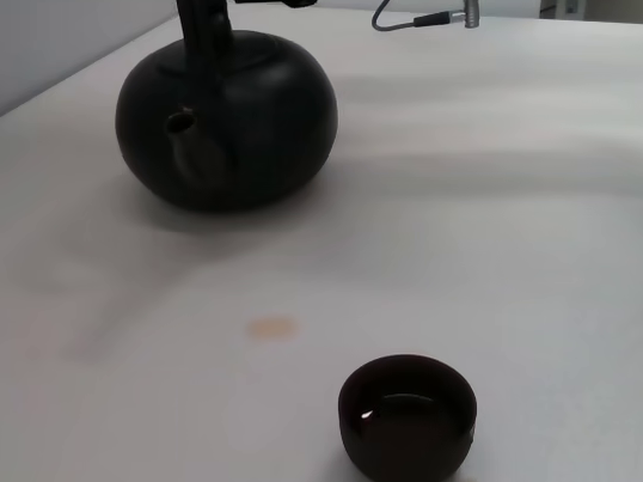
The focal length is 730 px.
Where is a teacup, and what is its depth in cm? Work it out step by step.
Position in the image: (409, 420)
Opposite edges: (338, 422), (475, 422)
Span in the image = 475 - 338 = 137 px
Real span ≈ 5.1 cm
Distance = focal length · real span / span in the image = 730 · 5.1 / 137 = 27.2 cm
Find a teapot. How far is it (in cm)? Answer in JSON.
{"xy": [226, 117], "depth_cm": 39.8}
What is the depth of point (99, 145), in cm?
54.7
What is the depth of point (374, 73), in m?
0.668
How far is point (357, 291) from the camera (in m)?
0.385
